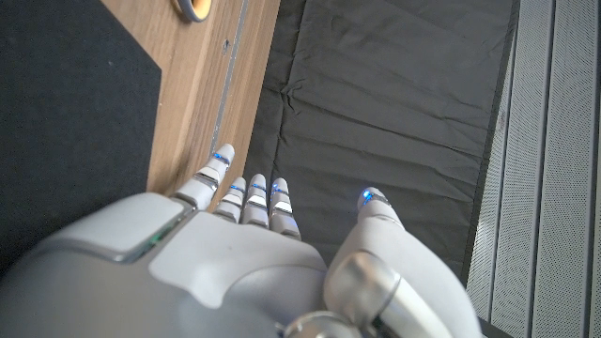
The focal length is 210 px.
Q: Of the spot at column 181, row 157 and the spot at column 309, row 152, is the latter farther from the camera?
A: yes
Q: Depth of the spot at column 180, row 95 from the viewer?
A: I'd estimate 15.9 cm.
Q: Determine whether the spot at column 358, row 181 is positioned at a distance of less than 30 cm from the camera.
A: no
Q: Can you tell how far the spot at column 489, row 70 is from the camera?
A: Roughly 77.0 cm from the viewpoint.
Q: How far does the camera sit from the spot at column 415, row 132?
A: It's 72.7 cm away.
